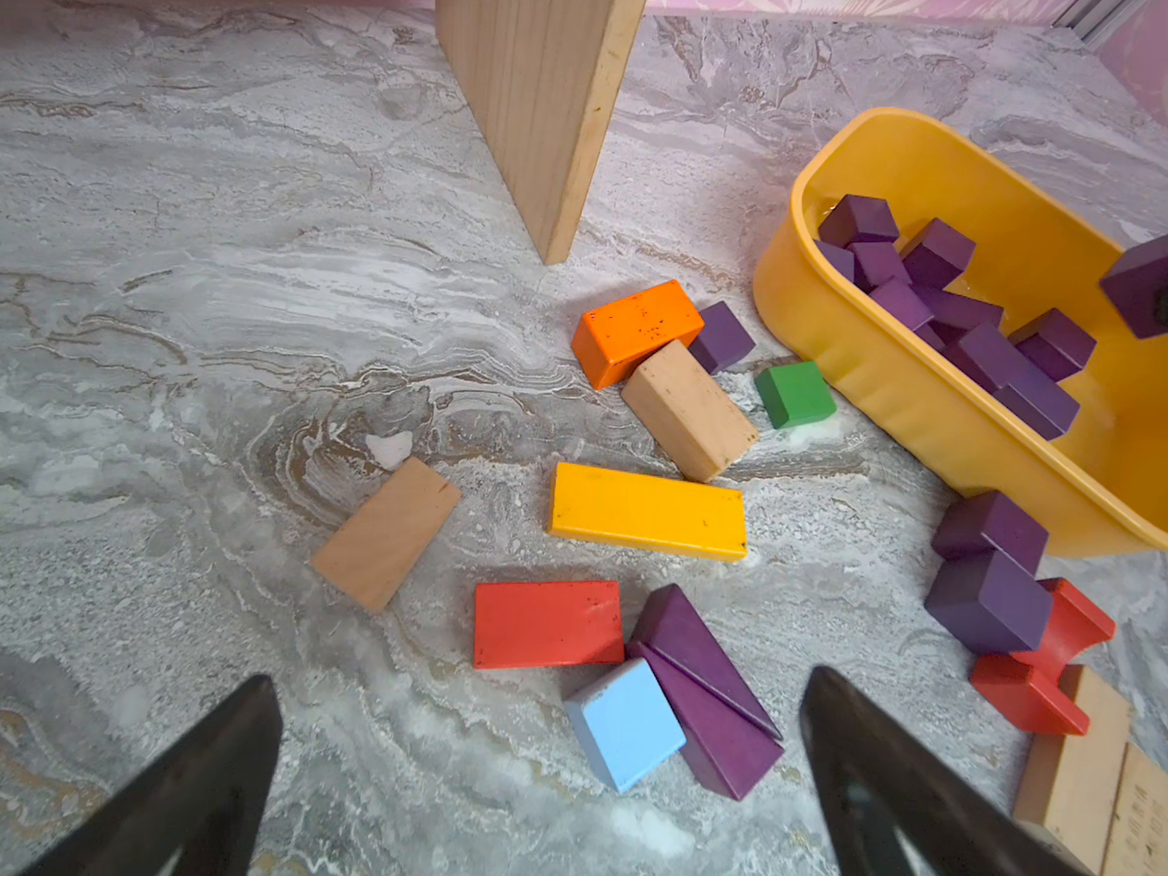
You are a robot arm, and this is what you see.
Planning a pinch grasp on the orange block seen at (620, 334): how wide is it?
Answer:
3.0 cm.
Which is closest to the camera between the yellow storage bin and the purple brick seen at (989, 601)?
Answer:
The purple brick.
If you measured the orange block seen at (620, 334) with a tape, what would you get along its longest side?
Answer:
6.5 cm.
